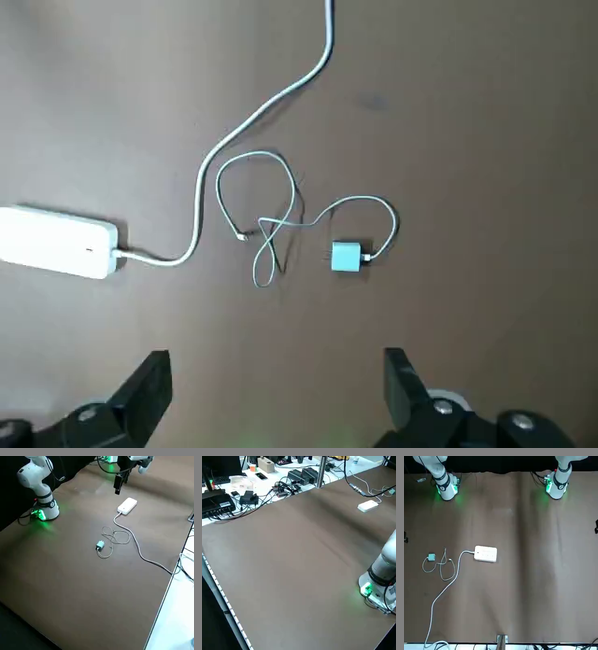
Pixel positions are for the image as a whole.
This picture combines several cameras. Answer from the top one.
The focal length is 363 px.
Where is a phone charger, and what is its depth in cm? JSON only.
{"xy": [346, 257], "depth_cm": 55.0}
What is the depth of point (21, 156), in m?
0.566
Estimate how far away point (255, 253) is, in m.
0.583
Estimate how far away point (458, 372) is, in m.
0.611
